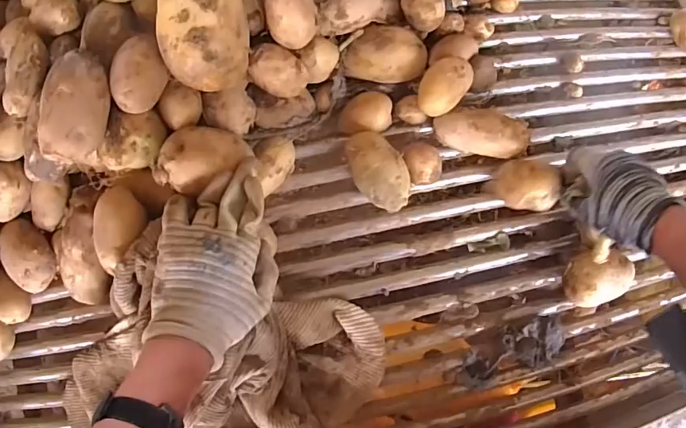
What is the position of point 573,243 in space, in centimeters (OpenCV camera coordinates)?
(24.9, 3.2, 48.9)

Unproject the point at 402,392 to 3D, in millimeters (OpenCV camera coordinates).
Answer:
(56, 178, 463)

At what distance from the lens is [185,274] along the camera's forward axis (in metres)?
0.37

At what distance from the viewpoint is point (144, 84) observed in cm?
37.8

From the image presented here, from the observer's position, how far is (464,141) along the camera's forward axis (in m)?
0.47

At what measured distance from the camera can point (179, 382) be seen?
32.0 centimetres

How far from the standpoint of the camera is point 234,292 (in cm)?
37.9

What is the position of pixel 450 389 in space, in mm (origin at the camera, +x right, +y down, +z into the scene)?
(106, 178, 464)

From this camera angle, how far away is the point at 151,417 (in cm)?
28.5

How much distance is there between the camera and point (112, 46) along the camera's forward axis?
388 millimetres

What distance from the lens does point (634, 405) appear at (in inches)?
17.66

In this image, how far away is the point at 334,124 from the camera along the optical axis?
19.62 inches
